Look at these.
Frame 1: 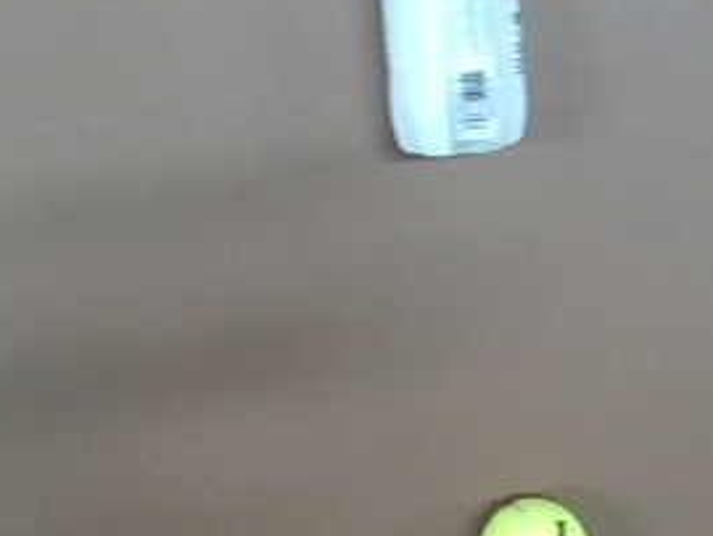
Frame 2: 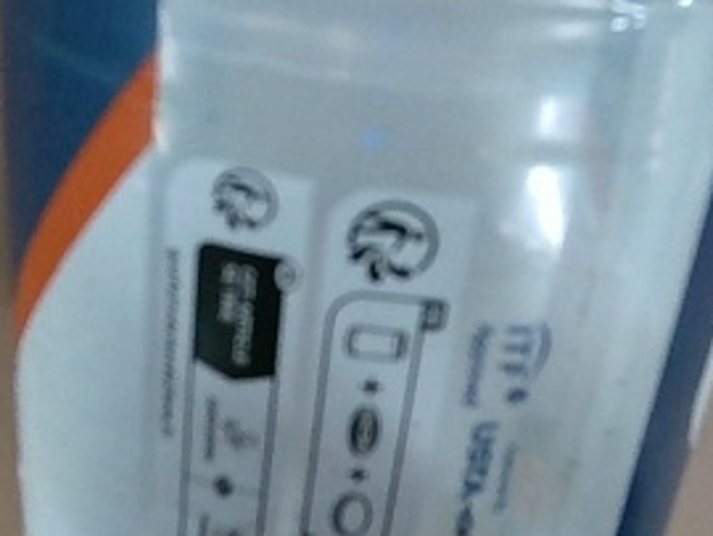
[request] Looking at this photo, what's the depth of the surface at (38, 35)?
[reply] Approximately 0.079 metres.
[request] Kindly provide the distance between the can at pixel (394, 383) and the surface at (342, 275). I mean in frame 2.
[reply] They're about 0.010 metres apart.
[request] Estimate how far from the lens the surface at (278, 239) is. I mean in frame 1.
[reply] The surface at (278, 239) sits about 0.633 metres away.
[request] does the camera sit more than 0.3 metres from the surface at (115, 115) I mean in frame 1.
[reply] yep
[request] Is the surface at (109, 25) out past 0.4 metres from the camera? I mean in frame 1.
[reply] yep
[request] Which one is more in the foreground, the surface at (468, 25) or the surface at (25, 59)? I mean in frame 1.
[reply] I'd say the surface at (468, 25).
